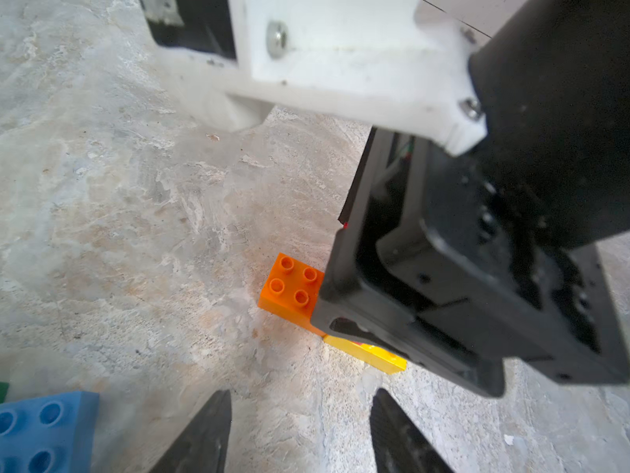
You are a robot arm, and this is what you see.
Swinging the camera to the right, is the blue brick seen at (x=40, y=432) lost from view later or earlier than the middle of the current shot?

Earlier.

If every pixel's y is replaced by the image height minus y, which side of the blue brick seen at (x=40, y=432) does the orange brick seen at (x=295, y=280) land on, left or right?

Right.

